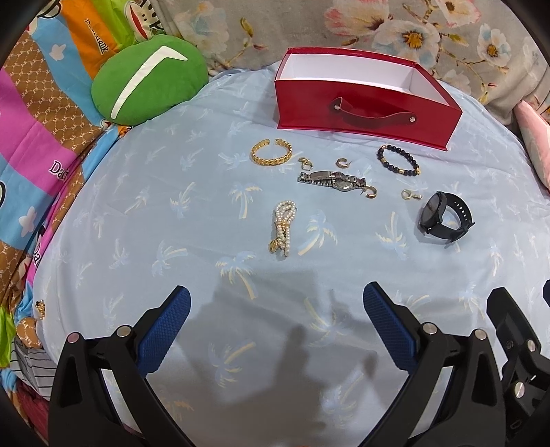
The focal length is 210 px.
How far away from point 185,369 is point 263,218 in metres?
0.18

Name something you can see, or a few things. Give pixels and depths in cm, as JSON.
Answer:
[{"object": "empty red box", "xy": [361, 103], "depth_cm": 26.8}, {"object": "jewelry", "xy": [330, 180], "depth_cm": 25.6}]

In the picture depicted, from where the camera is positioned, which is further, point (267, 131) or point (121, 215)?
point (267, 131)

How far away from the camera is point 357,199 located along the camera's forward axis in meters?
0.24

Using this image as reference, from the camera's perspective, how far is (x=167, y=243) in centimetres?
22.9

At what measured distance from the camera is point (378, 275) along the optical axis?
7.31 inches

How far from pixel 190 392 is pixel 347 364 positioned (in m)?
0.14

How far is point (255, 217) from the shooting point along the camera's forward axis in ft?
0.78

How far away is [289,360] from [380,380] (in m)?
0.09

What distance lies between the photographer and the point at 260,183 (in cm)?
26.7

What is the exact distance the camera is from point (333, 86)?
10.01 inches

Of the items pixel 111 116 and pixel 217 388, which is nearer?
pixel 217 388

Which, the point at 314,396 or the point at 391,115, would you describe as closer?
the point at 314,396

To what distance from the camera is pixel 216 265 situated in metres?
0.21

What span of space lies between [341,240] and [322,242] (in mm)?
20

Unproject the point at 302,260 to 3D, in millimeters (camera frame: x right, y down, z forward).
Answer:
(27, 36, 204)

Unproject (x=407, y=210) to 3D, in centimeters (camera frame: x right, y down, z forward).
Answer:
(16.3, -1.5, 22.3)

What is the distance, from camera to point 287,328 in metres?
0.17
